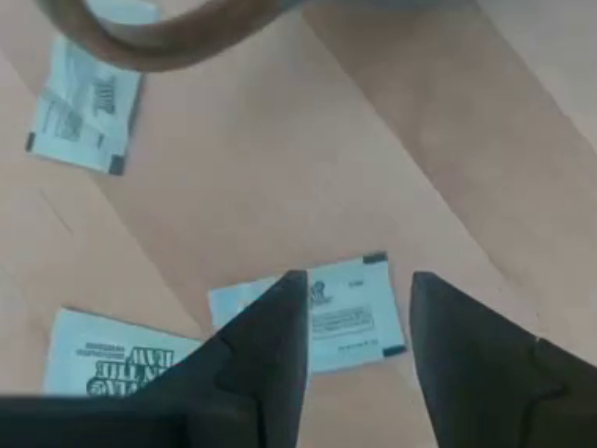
Does the point at x=445, y=0 sit beyond the 20 cm mark from the camera? Reply YES or NO. NO.
Does the point at x=379, y=338 sit beyond the 30 cm mark from the camera? Reply YES or NO. NO.
Does the point at x=120, y=93 sit beyond the 10 cm mark from the camera? Reply YES or NO. YES.
Does the point at x=192, y=205 sit beyond the 37 cm mark from the camera? Reply YES or NO. NO.
Does the point at x=38, y=437 sit beyond the 1.9 cm mark from the camera? Reply YES or NO. YES.
Does the point at x=437, y=261 sit beyond the 7 cm mark from the camera? Reply YES or NO. YES.
